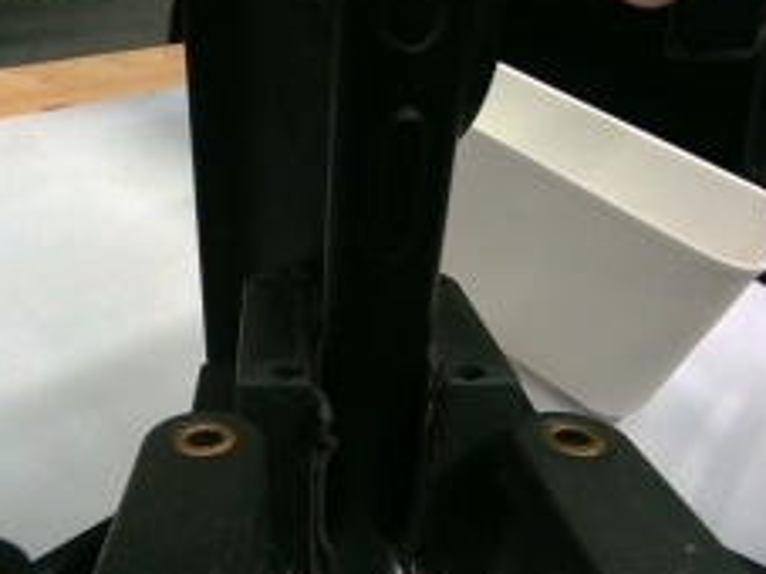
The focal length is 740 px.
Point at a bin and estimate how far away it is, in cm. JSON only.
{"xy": [588, 271], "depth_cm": 30.1}
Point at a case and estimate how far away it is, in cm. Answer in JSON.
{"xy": [372, 150], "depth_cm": 6.6}
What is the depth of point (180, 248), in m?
0.356
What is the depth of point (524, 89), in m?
0.378
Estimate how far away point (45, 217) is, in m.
0.350
